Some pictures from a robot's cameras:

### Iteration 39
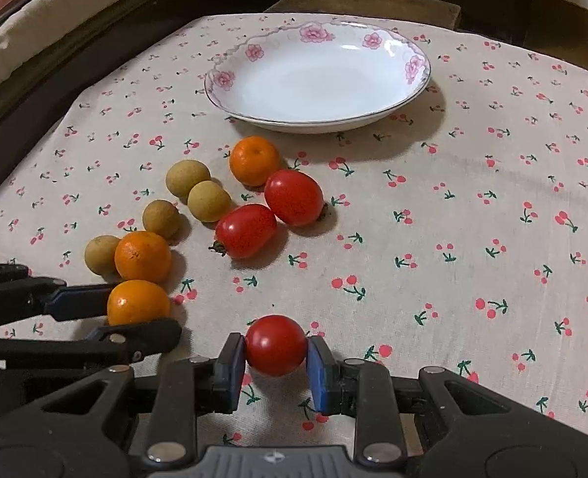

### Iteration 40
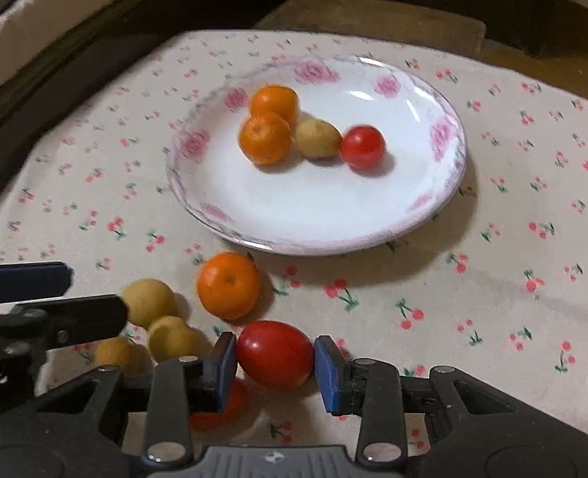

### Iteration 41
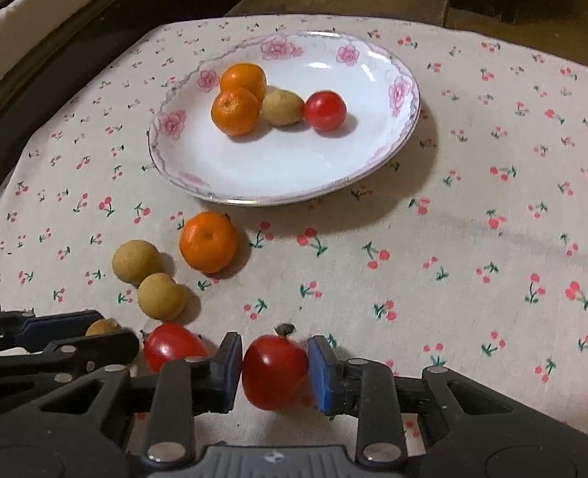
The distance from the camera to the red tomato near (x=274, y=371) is 12.7 cm.
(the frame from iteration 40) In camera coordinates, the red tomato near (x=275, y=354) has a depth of 13.2 cm.
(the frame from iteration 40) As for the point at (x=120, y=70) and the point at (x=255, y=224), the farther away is the point at (x=120, y=70).
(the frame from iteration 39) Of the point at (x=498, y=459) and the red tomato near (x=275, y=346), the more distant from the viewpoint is the red tomato near (x=275, y=346).
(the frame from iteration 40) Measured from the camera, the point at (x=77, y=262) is 22.5 cm away.
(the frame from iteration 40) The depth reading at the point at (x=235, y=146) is 25.2 cm.
